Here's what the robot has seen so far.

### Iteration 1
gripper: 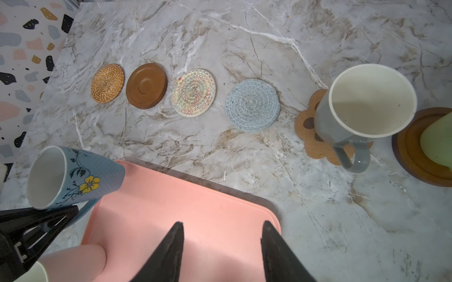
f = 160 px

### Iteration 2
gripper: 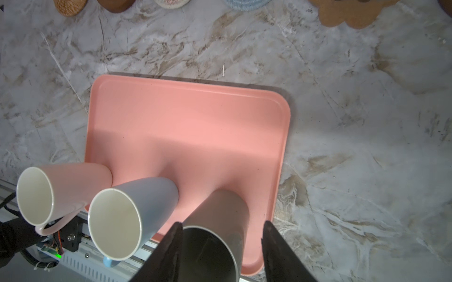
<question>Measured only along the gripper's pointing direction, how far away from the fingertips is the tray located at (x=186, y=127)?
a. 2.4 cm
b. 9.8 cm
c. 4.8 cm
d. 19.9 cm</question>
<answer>d</answer>

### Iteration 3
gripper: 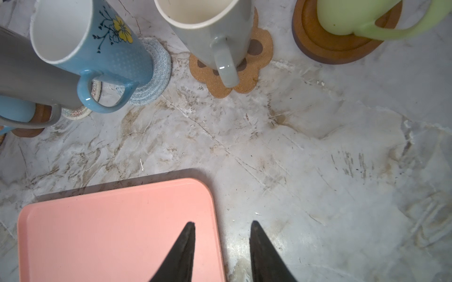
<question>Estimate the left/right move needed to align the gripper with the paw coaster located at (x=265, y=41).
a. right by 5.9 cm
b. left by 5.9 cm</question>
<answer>a</answer>
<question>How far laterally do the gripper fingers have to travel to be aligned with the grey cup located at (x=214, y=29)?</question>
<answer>Left by 0.4 cm</answer>
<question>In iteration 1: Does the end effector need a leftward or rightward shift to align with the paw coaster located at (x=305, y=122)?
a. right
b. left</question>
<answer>a</answer>
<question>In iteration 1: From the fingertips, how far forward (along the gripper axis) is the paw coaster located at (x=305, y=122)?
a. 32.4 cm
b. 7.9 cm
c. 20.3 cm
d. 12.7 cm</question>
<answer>c</answer>
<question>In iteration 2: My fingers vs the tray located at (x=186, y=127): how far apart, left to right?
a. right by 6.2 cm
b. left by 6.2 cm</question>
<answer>b</answer>
